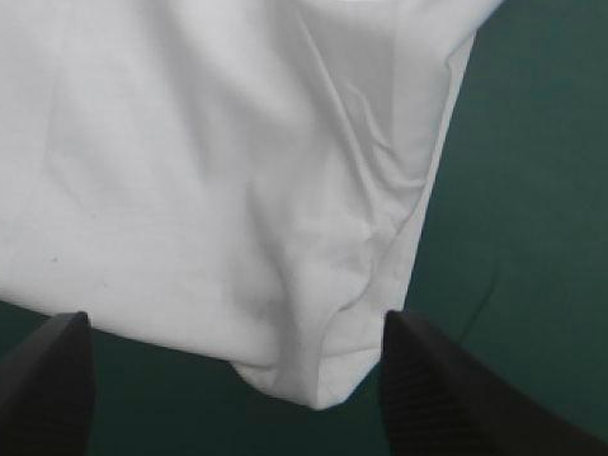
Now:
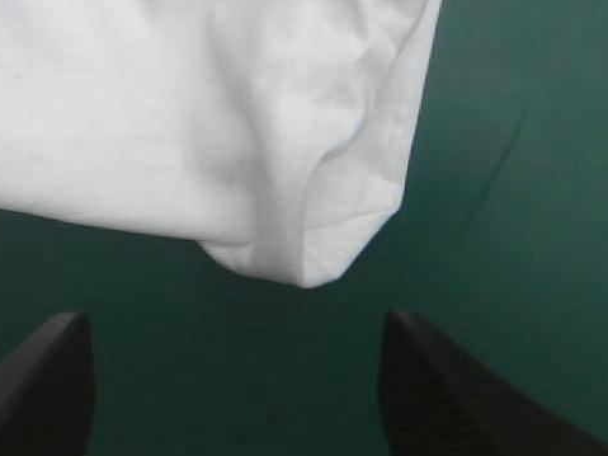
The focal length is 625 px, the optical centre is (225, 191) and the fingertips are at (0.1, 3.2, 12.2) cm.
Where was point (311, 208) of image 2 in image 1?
[325, 346]
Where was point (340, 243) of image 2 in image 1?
[346, 372]
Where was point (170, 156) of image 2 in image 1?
[212, 290]
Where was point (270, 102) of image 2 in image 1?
[299, 265]
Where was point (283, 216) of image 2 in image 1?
[304, 354]
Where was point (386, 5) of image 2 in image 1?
[390, 200]
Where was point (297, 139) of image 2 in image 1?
[318, 296]
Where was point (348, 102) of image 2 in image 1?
[358, 269]
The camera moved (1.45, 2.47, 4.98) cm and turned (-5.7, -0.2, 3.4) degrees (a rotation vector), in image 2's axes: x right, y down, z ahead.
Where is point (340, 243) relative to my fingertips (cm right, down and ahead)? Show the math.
Same point in image 1: (346, 372)
Lens distortion: small
Without the rotation = (346, 372) rotated by (5.7, 0.2, -3.4) degrees = (354, 299)
Disparity in y = 299 - 243 = 56 px
Pixels from centre = 299 - 191 = 108 px
Depth = (focal length · move down - pixels from centre · move ahead) / disparity = (625 · 2.47 - 108 · 4.98) / 56 = (1543.75 - 537.84) / 56 = 1005.91 / 56 = 18.0 cm
Right of the camera = (x - centre x) · depth / focal length = (340 - 225) · 18.0 / 625 = 3.3 cm
Down from the camera = (y - centre y) · depth / focal length = (243 - 191) · 18.0 / 625 = 1.5 cm
From the fingertips = (right, down, depth) - fingertips = (3.3, 1.5, 18.0) - (0.1, 3.2, 12.2) = (3.2, -1.7, 5.8) cm
Would closing now pinch that exact spot? no
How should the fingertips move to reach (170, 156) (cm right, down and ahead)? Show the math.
Same point in image 1: (212, 290)
Lens distortion: small
Without the rotation = (212, 290) rotated by (5.7, 0.2, -3.4) degrees = (218, 228)
Disparity in y = 228 - 156 = 72 px
Pixels from centre = 228 - 191 = 37 px
Depth = (focal length · move down - pixels from centre · move ahead) / disparity = (625 · 2.47 - 37 · 4.98) / 72 = (1543.75 - 184.26) / 72 = 1359.49 / 72 = 18.9 cm
Right of the camera = (x - centre x) · depth / focal length = (170 - 225) · 18.9 / 625 = -1.7 cm
Down from the camera = (y - centre y) · depth / focal length = (156 - 191) · 18.9 / 625 = -1.1 cm
From the fingertips = (right, down, depth) - fingertips = (-1.7, -1.1, 18.9) - (0.1, 3.2, 12.2) = (-1.8, -4.3, 6.7) cm
Would closing now pinch that exact spot? no
